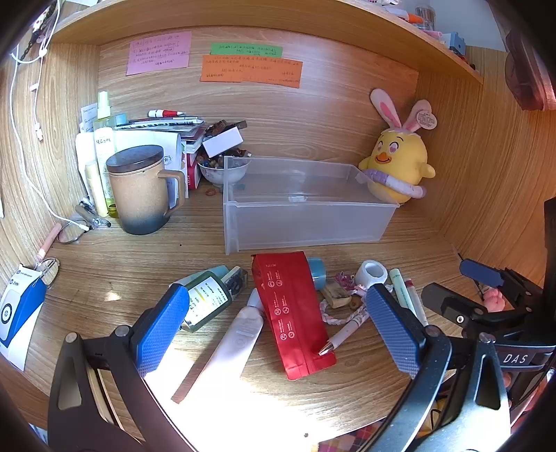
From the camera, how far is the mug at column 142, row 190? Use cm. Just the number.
24.9
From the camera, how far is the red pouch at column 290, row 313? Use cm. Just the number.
18.0
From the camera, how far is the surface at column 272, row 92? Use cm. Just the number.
40.1
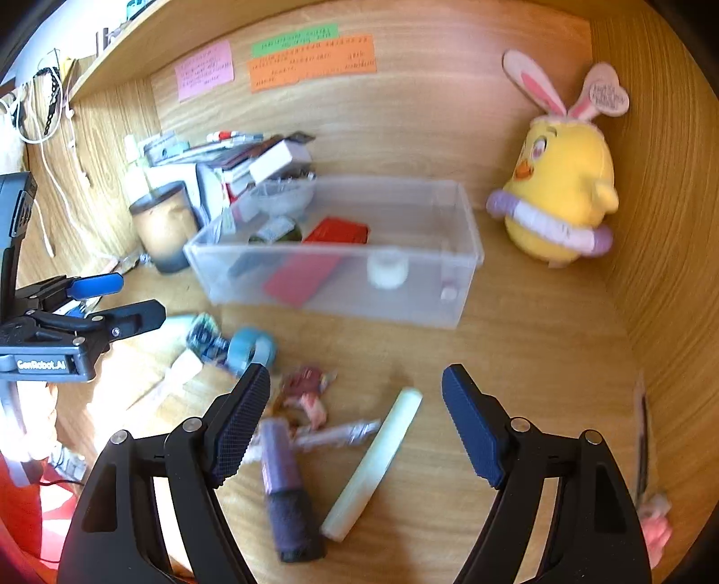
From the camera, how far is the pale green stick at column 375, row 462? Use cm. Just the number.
14.2
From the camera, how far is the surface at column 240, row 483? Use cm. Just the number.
14.3
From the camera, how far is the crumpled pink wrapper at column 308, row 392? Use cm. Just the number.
18.6
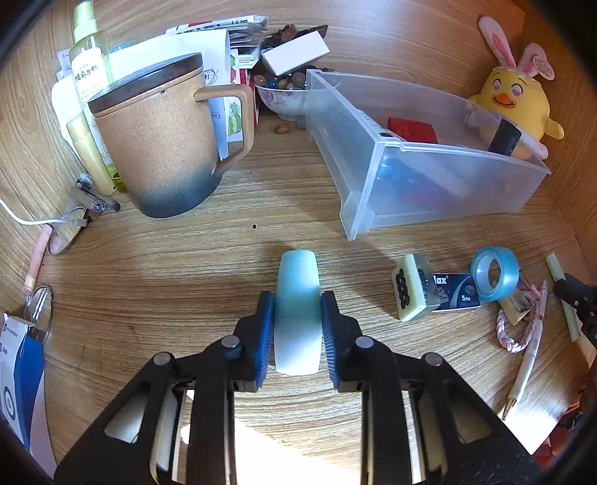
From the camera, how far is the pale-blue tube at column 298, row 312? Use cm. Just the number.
10.9
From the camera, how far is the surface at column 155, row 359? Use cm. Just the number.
6.2
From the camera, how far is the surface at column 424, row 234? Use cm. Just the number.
16.2
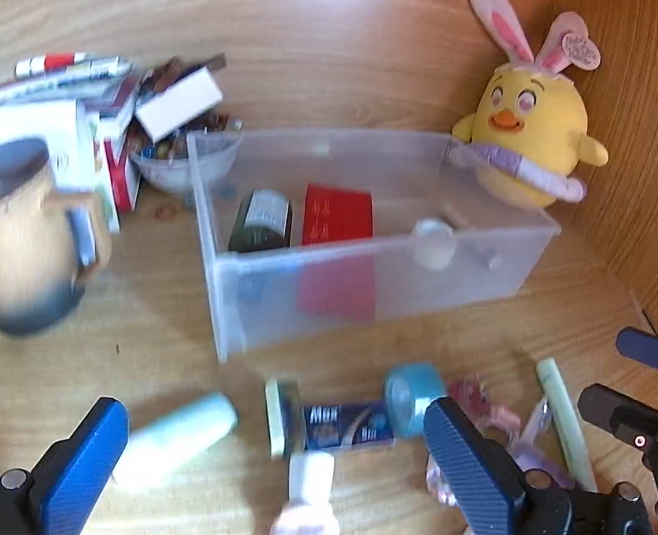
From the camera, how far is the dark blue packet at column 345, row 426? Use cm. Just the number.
18.2
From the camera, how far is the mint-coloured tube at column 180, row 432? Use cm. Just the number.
15.8
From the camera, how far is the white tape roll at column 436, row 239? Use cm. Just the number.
20.3
